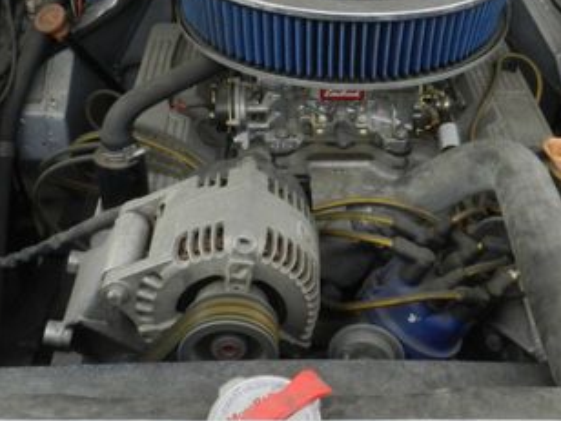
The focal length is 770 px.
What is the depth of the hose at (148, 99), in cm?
78.4
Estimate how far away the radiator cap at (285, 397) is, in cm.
42.1
